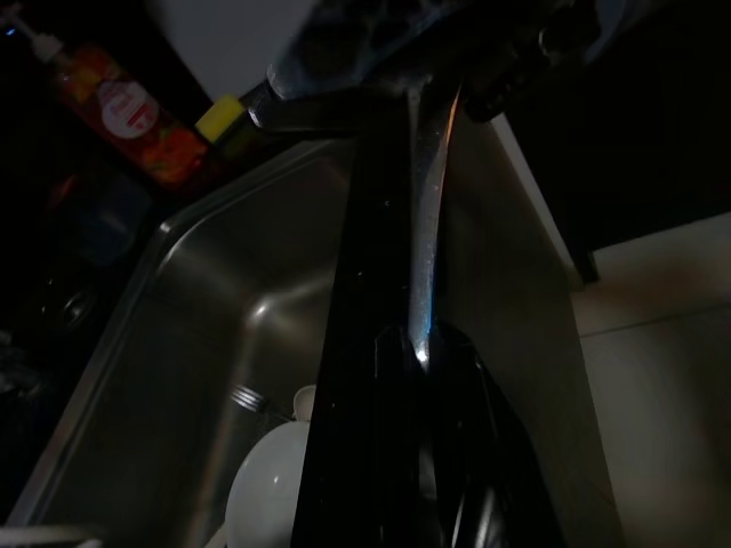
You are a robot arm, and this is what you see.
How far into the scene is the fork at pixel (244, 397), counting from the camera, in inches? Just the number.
24.5
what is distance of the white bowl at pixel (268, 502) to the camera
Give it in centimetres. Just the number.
51.0
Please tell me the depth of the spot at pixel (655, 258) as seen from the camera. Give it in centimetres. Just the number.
96.1
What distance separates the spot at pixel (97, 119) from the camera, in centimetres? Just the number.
59.5
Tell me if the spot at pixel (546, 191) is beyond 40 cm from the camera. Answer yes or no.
yes
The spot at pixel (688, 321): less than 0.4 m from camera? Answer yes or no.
no
